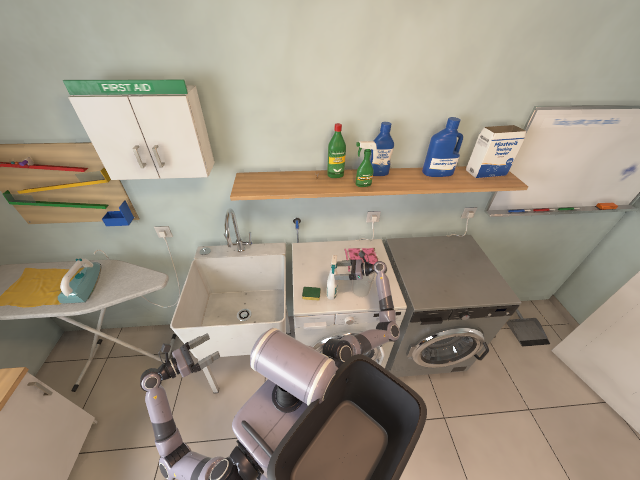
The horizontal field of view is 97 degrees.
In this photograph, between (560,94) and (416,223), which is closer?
(560,94)

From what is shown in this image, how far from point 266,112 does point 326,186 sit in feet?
1.46

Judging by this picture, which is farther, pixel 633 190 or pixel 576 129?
pixel 633 190

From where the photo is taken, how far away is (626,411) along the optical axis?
1.85 metres

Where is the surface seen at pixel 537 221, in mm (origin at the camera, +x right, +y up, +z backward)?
(1492, 127, -1955)

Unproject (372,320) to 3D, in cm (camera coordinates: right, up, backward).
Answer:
(28.6, -43.9, -155.5)

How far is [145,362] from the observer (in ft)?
6.94

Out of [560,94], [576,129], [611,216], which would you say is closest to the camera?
[560,94]

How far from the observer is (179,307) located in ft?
4.88

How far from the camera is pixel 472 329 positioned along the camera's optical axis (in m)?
1.63

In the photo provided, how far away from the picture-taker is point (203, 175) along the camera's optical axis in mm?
1346

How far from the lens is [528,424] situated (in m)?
1.85

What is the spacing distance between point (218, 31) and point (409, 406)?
1.47 meters

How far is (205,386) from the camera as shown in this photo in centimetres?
199.5

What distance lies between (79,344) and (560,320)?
3.94 meters

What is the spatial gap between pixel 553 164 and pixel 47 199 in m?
2.81

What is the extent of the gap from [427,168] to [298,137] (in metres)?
0.69

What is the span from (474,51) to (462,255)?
1101 mm

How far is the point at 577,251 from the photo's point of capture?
2203mm

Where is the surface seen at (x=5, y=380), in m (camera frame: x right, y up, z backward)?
(-1.412, -0.631, -1.279)

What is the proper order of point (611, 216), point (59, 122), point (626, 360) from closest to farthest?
1. point (59, 122)
2. point (626, 360)
3. point (611, 216)

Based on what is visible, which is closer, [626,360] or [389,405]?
[389,405]

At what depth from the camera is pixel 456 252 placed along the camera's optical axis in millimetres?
1824
